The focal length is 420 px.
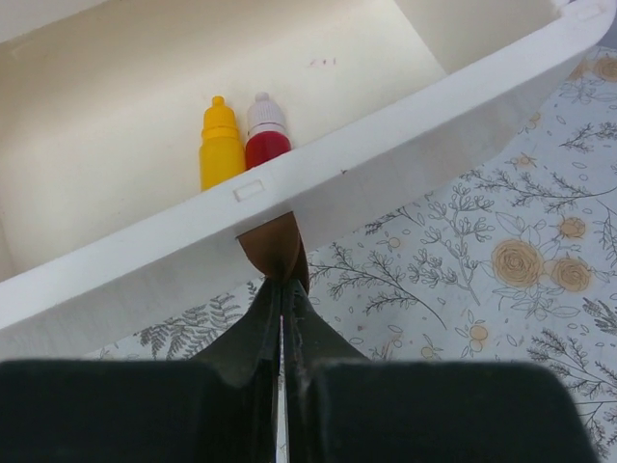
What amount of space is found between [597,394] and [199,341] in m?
0.30

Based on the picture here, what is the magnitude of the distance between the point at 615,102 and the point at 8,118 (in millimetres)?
466

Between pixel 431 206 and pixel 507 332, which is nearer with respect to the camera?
pixel 507 332

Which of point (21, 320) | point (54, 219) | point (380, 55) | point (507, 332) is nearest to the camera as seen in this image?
point (21, 320)

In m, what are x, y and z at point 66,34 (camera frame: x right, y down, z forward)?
(-0.116, -0.094, 0.192)

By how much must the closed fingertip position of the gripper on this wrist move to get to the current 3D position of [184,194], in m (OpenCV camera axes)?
(-0.049, -0.037, 0.045)

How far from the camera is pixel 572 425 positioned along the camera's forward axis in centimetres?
3.2

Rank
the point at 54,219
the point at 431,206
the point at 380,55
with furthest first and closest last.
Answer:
the point at 431,206 > the point at 380,55 > the point at 54,219

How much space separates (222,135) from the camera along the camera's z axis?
184 mm

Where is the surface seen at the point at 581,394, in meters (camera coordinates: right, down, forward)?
(0.197, 0.118, 0.309)

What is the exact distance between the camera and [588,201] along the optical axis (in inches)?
14.00

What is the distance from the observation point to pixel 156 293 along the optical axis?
0.472ft

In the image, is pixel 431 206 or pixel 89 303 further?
pixel 431 206

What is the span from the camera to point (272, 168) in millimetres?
122

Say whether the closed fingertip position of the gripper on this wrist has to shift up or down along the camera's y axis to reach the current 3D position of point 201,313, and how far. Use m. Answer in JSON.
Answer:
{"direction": "down", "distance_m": 0.048}

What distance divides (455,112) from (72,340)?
0.504 feet

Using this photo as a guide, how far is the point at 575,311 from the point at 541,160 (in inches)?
5.07

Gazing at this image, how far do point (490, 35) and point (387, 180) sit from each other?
3.11 inches

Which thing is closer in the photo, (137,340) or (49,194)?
(49,194)

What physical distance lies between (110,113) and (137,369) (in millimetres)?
207

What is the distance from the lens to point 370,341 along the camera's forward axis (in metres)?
0.33

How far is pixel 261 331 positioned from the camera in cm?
9.4

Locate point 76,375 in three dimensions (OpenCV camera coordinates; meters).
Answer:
(-0.019, 0.012, 0.032)

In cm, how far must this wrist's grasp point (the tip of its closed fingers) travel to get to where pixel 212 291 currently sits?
3.9

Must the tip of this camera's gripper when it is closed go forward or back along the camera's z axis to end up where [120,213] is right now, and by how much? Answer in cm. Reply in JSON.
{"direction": "forward", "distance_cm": 4.3}

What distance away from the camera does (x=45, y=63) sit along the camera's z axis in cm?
19.6

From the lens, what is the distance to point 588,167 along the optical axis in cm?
36.5
